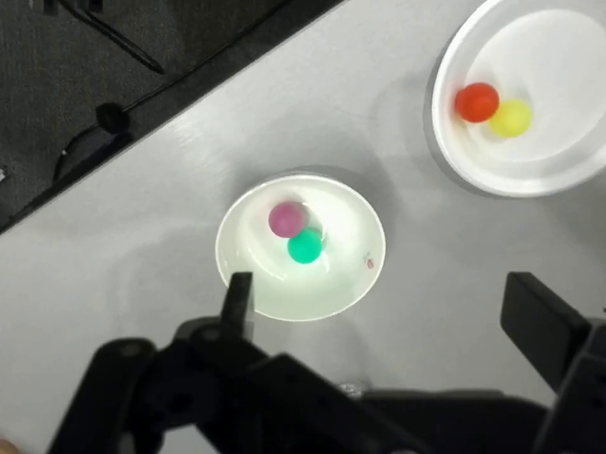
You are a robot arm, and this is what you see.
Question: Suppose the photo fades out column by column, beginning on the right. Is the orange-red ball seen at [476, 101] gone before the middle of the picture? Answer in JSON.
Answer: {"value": "yes"}

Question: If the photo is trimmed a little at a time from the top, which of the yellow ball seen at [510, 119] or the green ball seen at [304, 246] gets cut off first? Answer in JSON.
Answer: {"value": "the yellow ball"}

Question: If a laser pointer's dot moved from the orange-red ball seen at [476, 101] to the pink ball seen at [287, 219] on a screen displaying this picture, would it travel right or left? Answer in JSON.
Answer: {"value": "left"}

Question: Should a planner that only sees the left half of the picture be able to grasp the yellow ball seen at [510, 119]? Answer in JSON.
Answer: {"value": "no"}

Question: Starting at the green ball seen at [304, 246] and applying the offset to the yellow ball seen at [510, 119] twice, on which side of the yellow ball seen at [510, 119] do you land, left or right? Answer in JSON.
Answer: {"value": "right"}

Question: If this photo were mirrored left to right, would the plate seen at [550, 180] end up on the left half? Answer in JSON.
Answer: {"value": "yes"}

